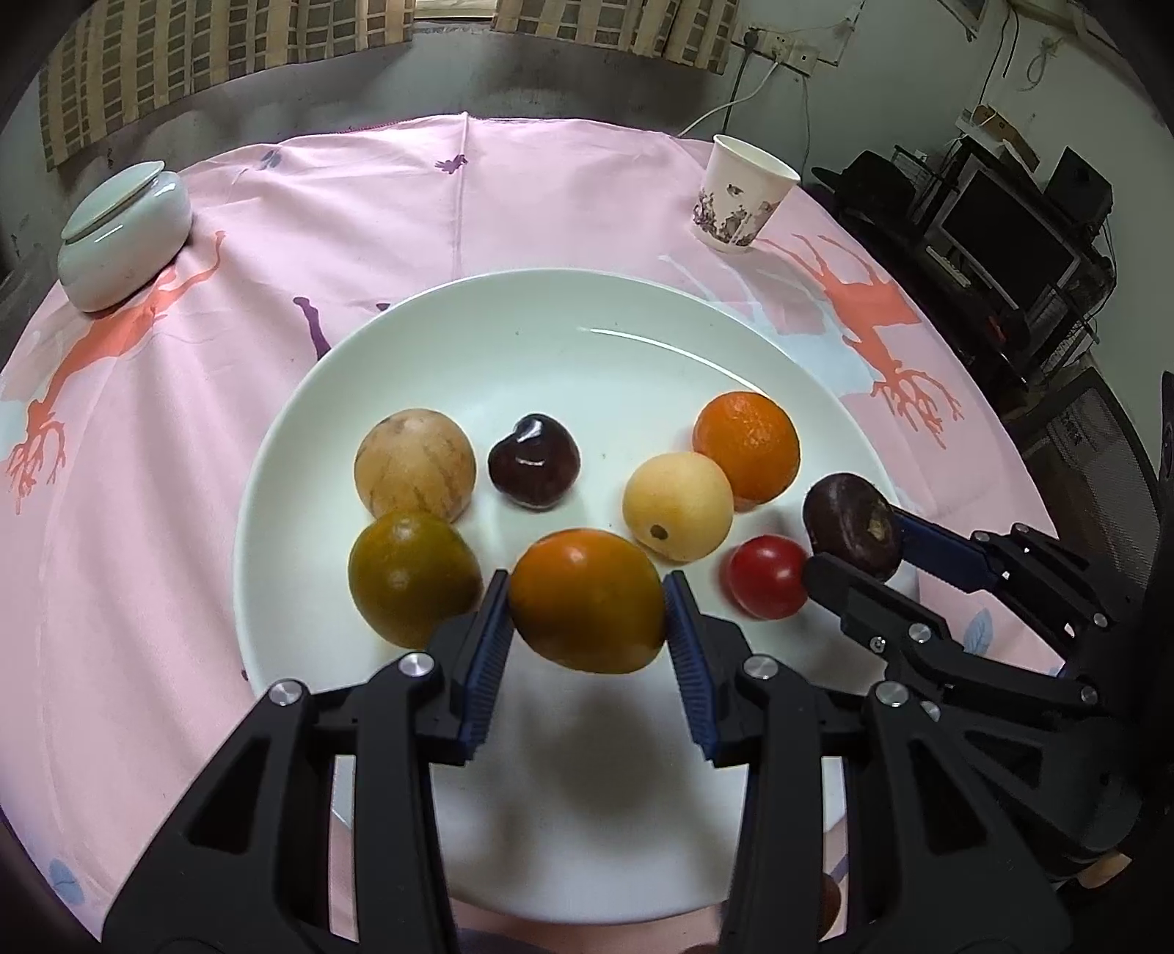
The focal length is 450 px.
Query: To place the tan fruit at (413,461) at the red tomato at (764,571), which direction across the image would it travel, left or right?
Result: Right
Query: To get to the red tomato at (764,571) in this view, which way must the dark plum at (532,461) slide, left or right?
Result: Right
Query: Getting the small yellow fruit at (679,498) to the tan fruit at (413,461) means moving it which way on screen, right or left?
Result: Left
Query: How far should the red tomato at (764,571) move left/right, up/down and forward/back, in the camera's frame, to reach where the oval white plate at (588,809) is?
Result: Left: 6.0 centimetres, down: 7.2 centimetres and back: 3.1 centimetres
